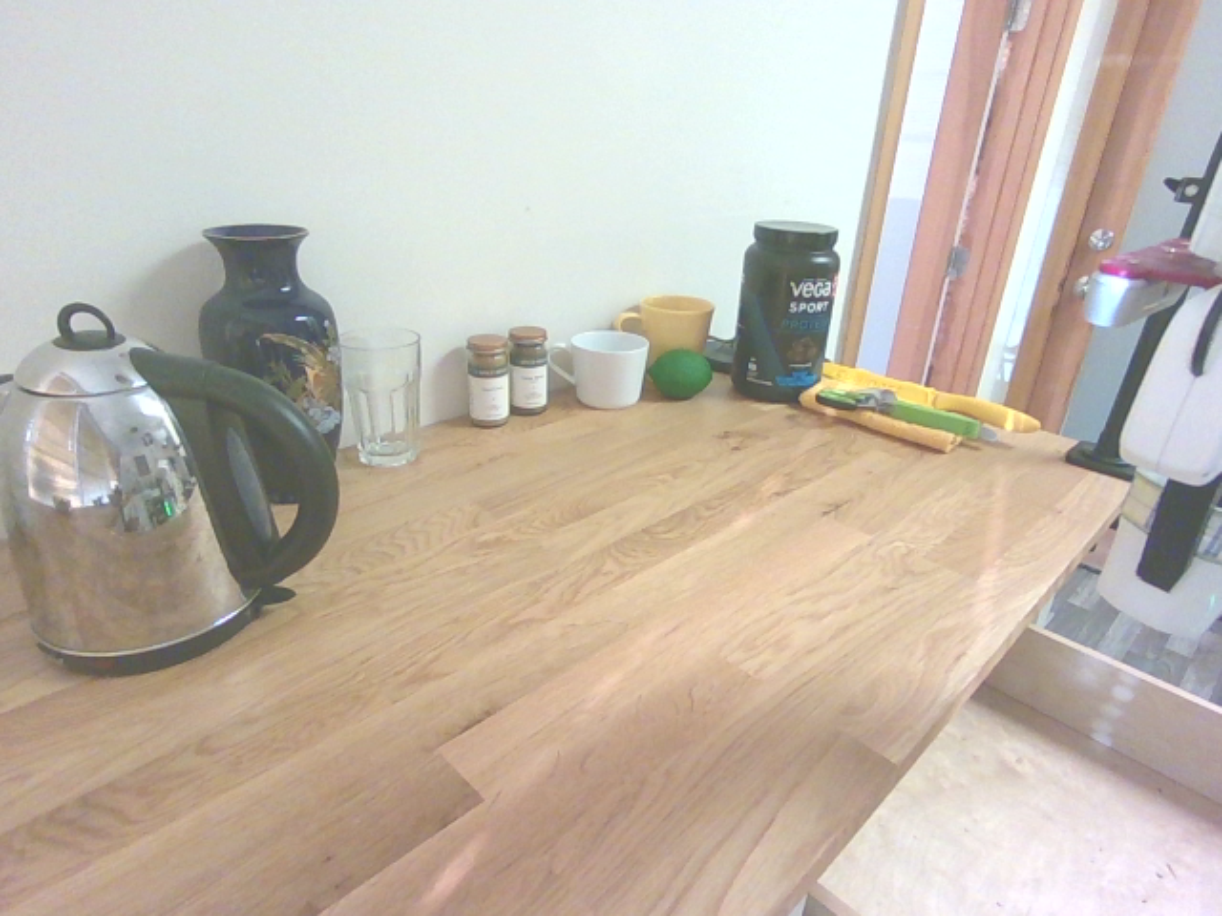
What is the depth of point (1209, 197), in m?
0.339
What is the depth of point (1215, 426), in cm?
29.9
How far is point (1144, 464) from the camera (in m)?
0.324
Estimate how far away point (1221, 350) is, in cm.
29.4
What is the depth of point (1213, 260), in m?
0.334
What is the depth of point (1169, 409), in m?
0.309
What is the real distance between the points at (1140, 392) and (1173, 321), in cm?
3.1
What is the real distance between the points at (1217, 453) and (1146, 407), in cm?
3.1
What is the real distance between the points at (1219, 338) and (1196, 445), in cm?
4.4
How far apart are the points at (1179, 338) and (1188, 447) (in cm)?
4.5
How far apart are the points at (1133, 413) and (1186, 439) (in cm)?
2.2
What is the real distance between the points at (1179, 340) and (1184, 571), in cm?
17.2
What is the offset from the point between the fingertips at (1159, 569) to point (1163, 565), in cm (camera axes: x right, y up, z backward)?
-0.5, 0.4, 1.0
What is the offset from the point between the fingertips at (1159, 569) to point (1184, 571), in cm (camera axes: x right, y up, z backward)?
0.3, 0.1, 1.4
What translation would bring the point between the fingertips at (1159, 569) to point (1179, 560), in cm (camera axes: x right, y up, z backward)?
-0.3, 0.8, 1.8
